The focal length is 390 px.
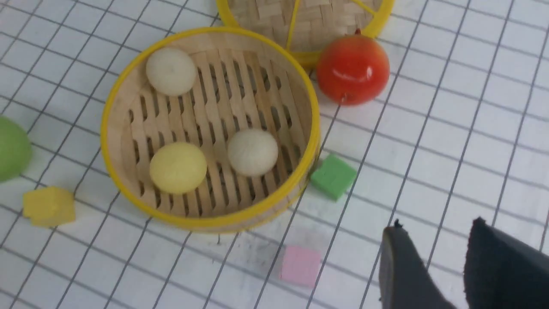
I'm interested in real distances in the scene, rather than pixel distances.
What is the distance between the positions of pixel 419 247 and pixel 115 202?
1.095ft

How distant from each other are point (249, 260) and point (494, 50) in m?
0.37

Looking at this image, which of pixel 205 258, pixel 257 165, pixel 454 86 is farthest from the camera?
pixel 454 86

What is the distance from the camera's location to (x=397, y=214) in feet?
1.35

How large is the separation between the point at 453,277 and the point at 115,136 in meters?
0.37

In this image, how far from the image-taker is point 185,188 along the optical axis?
0.39 meters

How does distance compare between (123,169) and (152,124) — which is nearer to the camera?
(123,169)

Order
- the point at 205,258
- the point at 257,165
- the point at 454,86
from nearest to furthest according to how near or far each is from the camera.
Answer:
the point at 257,165, the point at 205,258, the point at 454,86

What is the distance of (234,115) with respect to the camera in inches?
17.12

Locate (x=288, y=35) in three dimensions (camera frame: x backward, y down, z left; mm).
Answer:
(-465, -151, -7)

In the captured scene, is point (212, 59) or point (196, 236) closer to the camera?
point (196, 236)

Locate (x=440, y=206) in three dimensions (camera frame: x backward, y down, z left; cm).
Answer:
(-41.1, 4.7, -16.6)

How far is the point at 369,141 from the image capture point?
17.38 inches

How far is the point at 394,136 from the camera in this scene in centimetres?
44.1

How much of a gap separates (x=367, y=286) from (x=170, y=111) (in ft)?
0.93

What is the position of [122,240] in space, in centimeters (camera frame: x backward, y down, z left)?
(-42.6, 8.7, 17.5)

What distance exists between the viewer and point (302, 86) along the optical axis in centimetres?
40.6

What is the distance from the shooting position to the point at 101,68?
1.628 feet

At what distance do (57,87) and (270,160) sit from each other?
0.31 metres

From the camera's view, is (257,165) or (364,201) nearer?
(257,165)

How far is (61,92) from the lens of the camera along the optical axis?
49.3cm

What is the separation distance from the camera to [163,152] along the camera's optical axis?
0.39 m

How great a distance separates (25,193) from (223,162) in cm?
21.3
